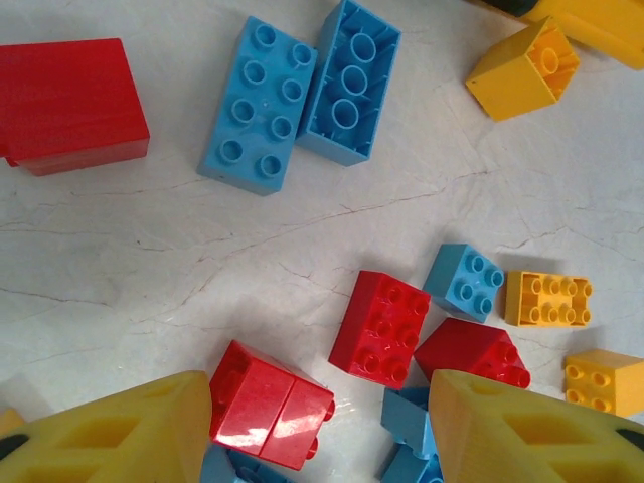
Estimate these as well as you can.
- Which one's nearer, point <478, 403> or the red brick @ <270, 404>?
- point <478, 403>
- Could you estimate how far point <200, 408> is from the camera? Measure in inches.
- 3.4 in
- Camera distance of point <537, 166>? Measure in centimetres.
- 25.6 cm
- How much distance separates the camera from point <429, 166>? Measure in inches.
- 8.5 in
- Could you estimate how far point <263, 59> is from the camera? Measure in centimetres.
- 15.6 cm
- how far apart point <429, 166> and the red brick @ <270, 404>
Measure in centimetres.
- 14.7 cm
